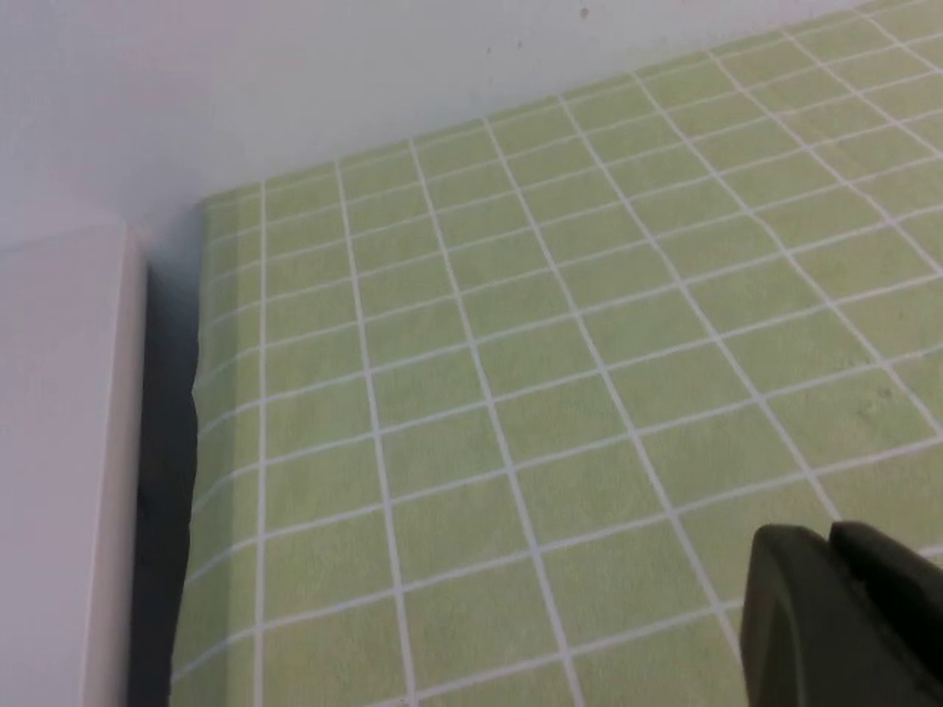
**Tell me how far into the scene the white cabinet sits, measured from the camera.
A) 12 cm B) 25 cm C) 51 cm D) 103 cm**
C

